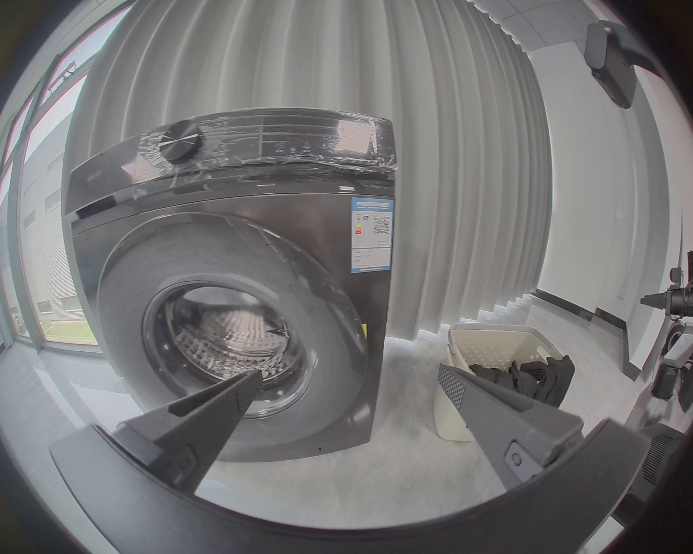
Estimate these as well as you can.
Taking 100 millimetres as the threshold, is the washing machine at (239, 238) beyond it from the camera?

Yes.

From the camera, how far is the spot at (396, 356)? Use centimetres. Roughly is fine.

92 centimetres.

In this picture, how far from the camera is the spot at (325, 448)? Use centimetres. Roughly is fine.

43 centimetres.

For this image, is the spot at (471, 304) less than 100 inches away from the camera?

Yes.

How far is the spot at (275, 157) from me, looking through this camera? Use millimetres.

197 millimetres.

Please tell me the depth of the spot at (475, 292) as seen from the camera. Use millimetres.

1113 millimetres.

